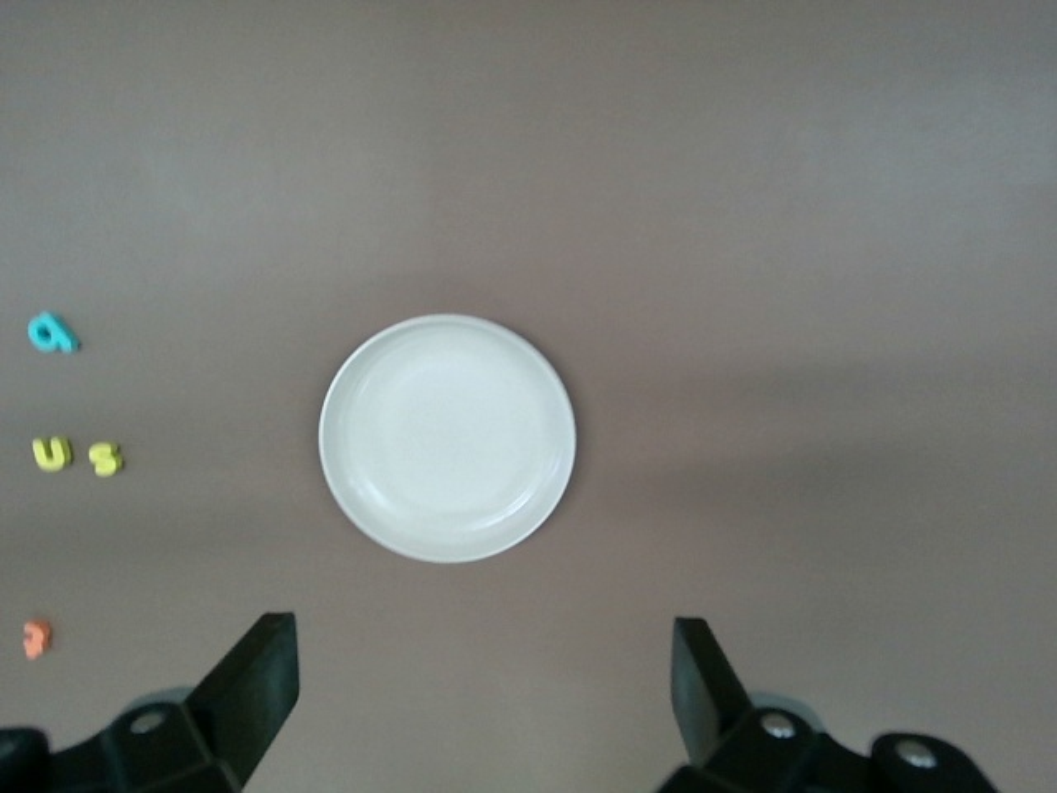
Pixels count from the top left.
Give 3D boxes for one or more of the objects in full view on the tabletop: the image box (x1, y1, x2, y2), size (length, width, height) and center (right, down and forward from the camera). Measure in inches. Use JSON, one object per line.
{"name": "white plate", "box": [319, 316, 575, 562], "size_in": [7.8, 7.7, 0.7], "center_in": [-2.5, 1.4, 20.2]}

